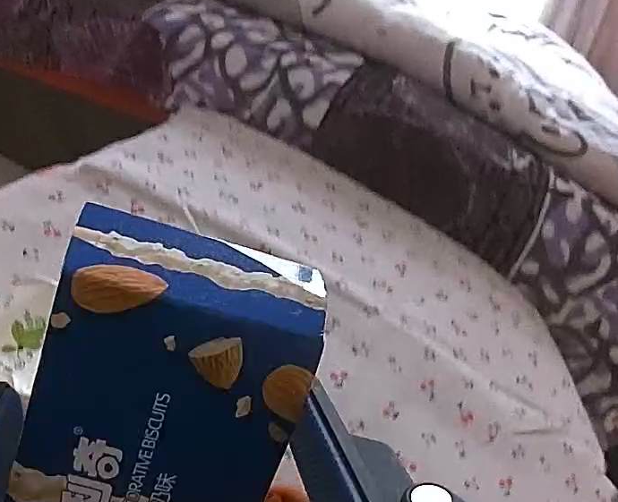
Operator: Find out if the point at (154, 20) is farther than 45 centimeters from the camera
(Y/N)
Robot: Y
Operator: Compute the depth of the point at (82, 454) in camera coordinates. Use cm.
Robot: approximately 9.6 centimeters
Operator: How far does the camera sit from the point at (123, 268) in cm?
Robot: approximately 10.1 centimeters
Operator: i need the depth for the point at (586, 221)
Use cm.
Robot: approximately 58.0 centimeters
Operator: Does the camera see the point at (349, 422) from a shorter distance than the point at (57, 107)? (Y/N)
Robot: Y
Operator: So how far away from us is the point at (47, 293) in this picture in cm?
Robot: approximately 30.1 centimeters
